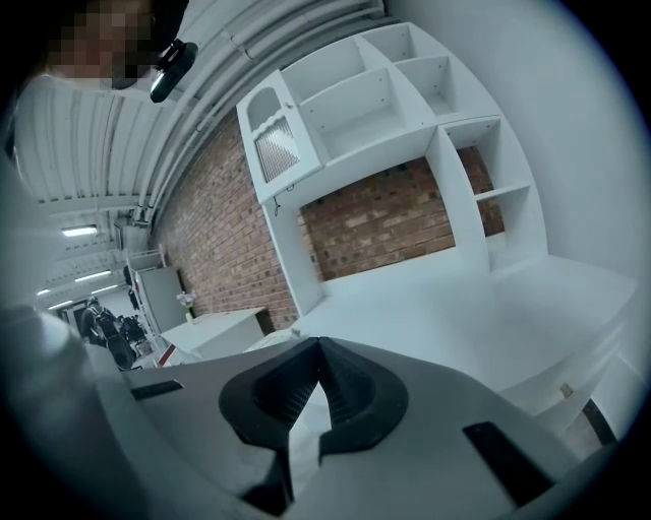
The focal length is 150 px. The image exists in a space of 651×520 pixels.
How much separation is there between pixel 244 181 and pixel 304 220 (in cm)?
59.6

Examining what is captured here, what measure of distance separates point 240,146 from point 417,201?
1.274 metres

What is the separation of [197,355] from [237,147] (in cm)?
142.7

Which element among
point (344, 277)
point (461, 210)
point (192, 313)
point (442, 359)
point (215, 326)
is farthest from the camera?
point (192, 313)

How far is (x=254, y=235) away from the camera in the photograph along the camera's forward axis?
1.016m

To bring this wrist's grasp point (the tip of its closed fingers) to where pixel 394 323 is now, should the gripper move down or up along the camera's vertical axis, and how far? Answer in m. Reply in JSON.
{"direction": "down", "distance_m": 0.108}

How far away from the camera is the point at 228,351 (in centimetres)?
73.6

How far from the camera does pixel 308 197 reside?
2.270 feet

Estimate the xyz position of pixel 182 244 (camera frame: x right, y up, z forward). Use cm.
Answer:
(-173.6, 20.5, 148.3)

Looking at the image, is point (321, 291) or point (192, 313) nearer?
point (321, 291)

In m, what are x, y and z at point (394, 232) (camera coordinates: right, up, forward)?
(0.337, 0.140, 0.699)

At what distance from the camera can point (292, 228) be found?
72.6 cm

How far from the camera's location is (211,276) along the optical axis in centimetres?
132.1

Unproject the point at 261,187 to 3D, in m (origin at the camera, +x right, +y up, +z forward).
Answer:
(-0.251, 0.296, 0.558)

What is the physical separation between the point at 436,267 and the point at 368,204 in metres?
0.430

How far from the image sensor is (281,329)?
42.87 inches

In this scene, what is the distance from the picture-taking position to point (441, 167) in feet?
1.395

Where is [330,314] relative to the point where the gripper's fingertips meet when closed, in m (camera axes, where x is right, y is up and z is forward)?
(0.028, -0.149, 0.455)

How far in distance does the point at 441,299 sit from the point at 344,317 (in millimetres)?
308

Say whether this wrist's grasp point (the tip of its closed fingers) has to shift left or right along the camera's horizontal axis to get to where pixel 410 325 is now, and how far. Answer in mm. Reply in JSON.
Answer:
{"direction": "right", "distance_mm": 212}

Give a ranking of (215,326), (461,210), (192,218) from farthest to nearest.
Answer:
1. (192,218)
2. (215,326)
3. (461,210)

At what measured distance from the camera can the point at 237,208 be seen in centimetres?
103.7

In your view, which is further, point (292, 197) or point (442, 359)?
point (292, 197)

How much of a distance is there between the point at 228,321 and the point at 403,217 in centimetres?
126.7

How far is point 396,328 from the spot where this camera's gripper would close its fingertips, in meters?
0.311

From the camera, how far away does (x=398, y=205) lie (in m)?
0.670

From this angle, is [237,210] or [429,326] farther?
[237,210]
